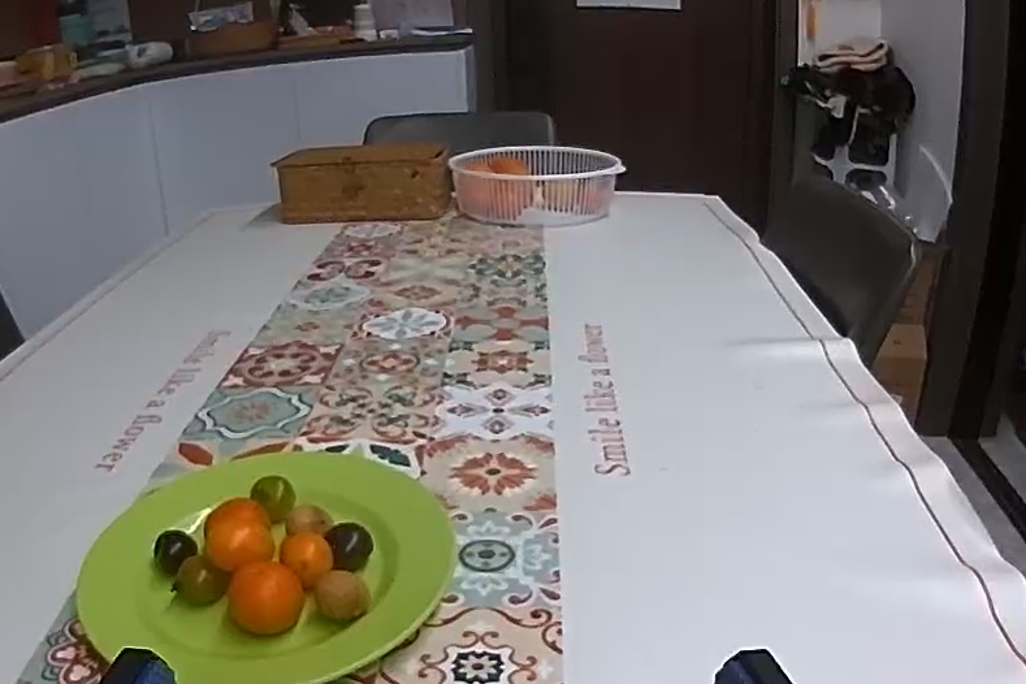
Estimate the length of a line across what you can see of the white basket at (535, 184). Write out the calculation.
True size ≈ 23.8 cm
Edges: (453, 185), (615, 185)
Size in the image = 615 − 453 = 162 px
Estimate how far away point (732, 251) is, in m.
0.985
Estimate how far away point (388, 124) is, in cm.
143.6
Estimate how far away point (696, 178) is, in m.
2.439
